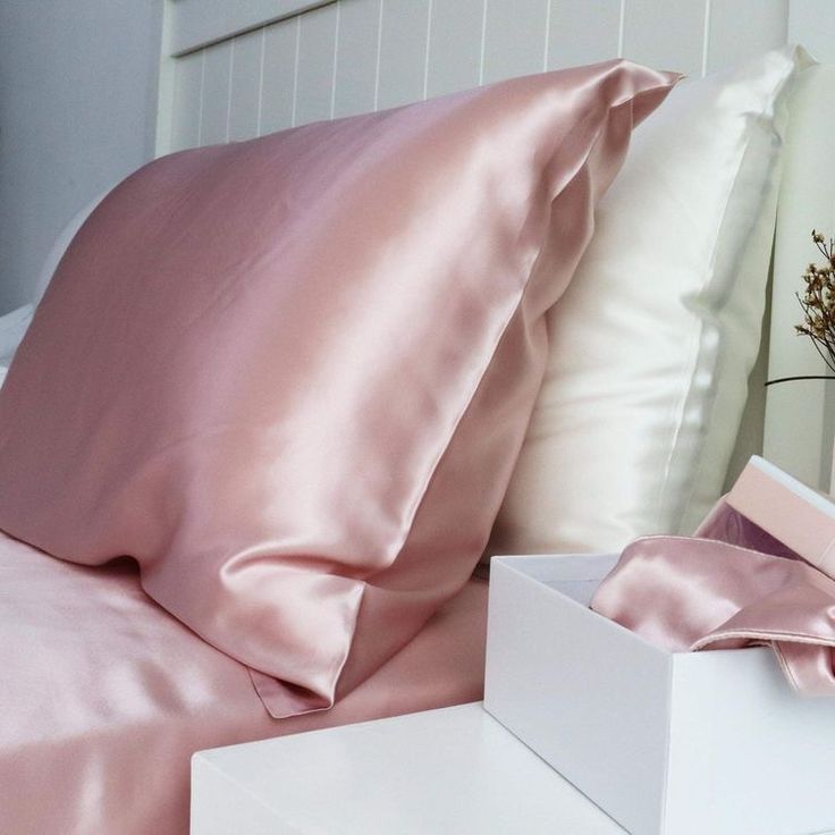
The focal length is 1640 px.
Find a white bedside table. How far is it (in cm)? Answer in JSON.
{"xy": [389, 781], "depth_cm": 106.3}
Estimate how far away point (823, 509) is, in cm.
101.7
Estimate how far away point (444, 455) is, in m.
1.23
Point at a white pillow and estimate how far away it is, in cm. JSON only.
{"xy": [657, 327], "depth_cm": 136.8}
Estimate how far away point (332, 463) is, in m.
1.20
